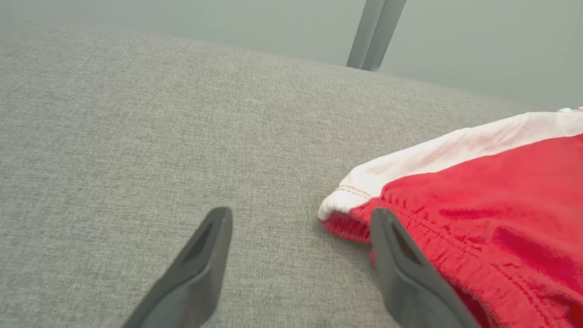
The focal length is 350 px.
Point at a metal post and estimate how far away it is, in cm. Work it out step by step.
Location: (383, 13)
Edge pixels: (365, 3), (399, 16)
Span in pixels = √((399 - 365)² + (16 - 3)²) = 36 px
True span ≈ 6.1 cm
Depth = focal length × true span / span in pixels = 350 × 6.1 / 36 = 59.3 cm
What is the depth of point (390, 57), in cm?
61.4
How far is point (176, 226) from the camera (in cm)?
15.4
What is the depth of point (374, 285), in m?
0.154
